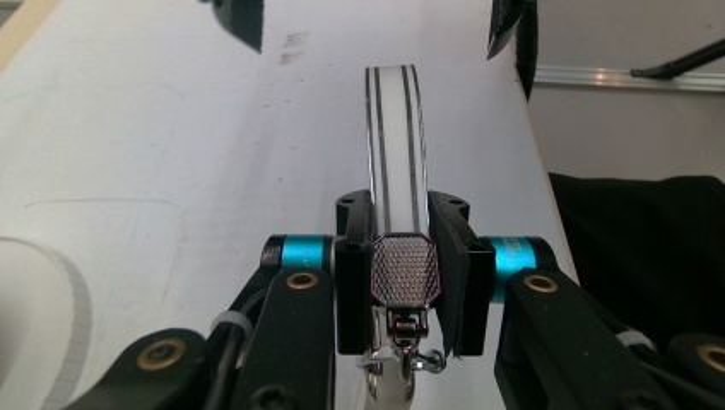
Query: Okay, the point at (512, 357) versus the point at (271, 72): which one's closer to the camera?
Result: The closer one is the point at (512, 357).
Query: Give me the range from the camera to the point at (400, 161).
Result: That's 10.1 centimeters.
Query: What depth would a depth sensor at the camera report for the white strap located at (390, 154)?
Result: I'd say 10.3 centimeters.
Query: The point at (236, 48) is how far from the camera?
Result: Looks like 37.1 centimeters.
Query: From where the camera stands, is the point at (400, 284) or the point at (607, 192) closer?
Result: The point at (400, 284), I think.
